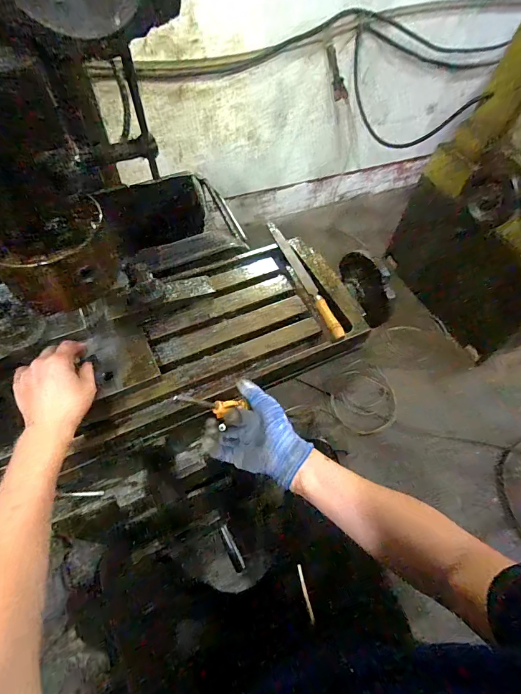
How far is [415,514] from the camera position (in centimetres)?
38.7

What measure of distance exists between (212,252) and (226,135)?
4.054 ft

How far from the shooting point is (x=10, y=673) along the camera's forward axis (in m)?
0.231

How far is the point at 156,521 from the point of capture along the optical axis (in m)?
0.594

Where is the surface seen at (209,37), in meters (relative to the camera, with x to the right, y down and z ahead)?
(-0.180, -1.096, 1.254)

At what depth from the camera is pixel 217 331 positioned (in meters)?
0.540

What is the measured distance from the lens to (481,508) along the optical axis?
127.0 cm

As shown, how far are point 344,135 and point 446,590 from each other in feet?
6.399

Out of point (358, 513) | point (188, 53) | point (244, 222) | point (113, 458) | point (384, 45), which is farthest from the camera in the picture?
point (244, 222)

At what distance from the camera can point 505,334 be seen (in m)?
1.242

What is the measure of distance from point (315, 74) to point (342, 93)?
0.567 ft

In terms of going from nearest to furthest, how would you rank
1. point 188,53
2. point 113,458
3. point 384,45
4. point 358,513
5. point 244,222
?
point 358,513 → point 113,458 → point 188,53 → point 384,45 → point 244,222

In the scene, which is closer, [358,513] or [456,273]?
[358,513]

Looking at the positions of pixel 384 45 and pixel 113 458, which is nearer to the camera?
pixel 113 458

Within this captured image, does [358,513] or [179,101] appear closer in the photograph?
[358,513]

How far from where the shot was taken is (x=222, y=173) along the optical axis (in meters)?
1.701

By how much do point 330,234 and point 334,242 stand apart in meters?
0.036

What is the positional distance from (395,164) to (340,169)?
0.376m

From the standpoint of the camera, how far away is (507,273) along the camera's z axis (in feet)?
3.741

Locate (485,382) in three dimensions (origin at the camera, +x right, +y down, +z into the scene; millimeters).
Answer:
(887, 141, 1393)

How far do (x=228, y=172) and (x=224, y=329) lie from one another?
1.432 metres

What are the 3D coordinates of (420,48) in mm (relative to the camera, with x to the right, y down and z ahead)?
(704, -1317, 1559)

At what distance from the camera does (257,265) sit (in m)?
0.632
